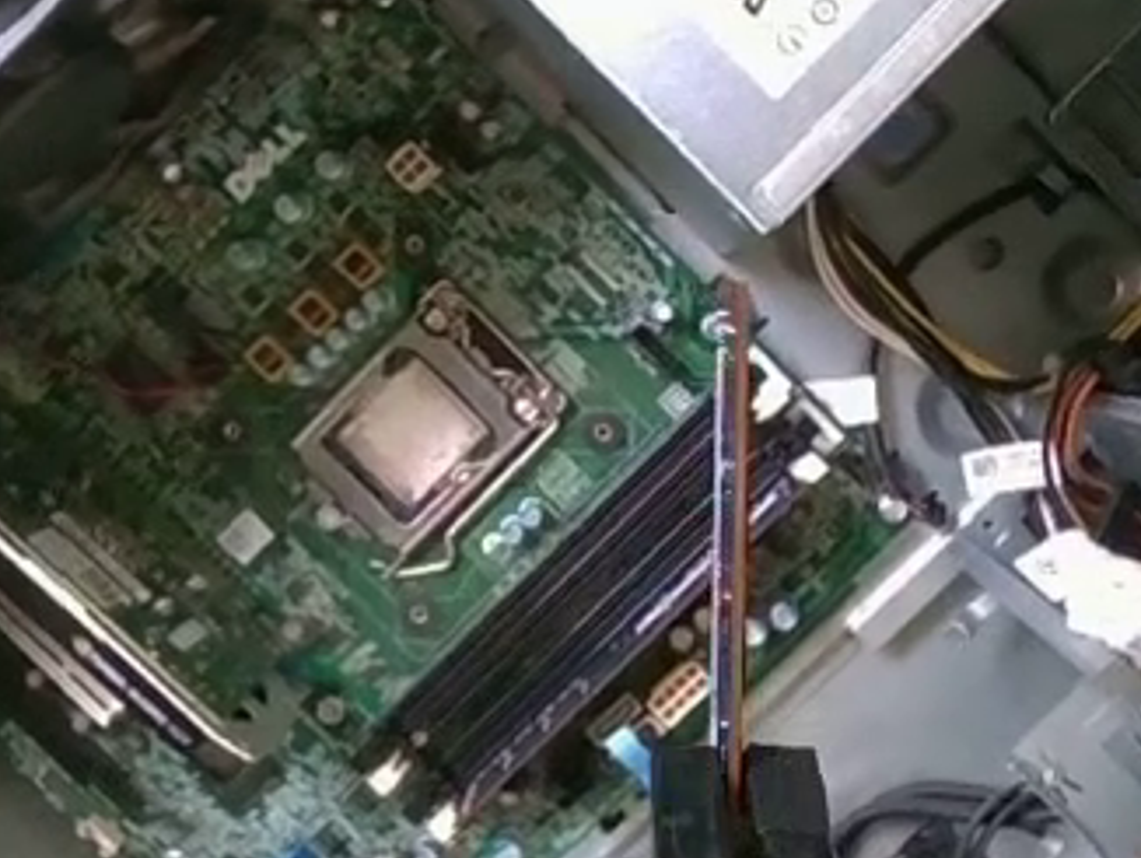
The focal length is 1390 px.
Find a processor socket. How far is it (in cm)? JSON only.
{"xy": [439, 418], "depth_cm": 39.0}
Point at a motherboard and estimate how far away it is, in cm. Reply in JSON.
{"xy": [285, 506], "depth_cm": 39.9}
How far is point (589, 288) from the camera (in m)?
0.390
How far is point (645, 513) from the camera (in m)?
0.390
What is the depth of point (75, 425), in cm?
39.6
